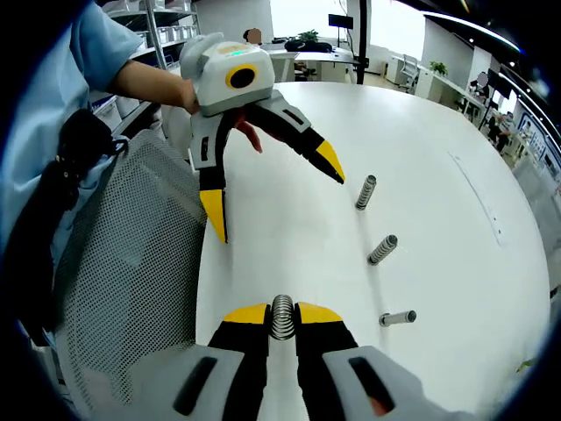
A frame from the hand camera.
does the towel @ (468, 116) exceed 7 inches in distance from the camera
I can't see the towel here.
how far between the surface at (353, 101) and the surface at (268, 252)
20.8 inches
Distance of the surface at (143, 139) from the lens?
7.3 inches
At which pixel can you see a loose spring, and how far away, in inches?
(280, 309), 4.3 inches
